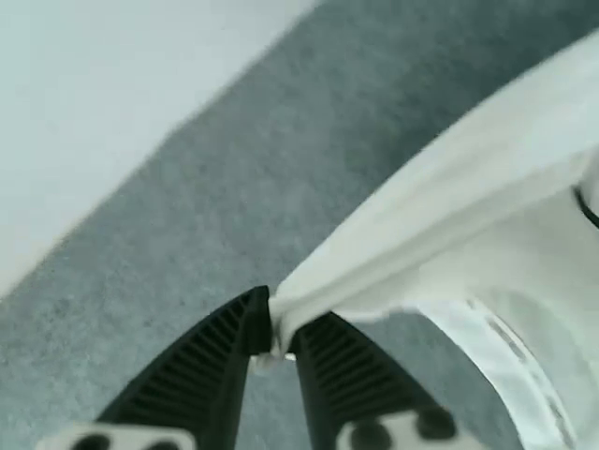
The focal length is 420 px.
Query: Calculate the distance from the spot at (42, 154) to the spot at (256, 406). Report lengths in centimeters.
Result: Measured in 3D, the distance from the spot at (42, 154) to the spot at (256, 406) is 23.7 centimetres.
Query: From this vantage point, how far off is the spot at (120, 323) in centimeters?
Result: The distance from the camera to the spot at (120, 323) is 35.3 centimetres.
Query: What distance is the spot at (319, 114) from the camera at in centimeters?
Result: From where the picture was taken, the spot at (319, 114) is about 29.6 centimetres away.
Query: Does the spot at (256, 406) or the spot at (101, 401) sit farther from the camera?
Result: Depth comparison of the spot at (256, 406) and the spot at (101, 401): the farther is the spot at (101, 401).
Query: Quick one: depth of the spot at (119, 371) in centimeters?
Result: From the viewpoint of this photo, the spot at (119, 371) is 34.7 centimetres away.
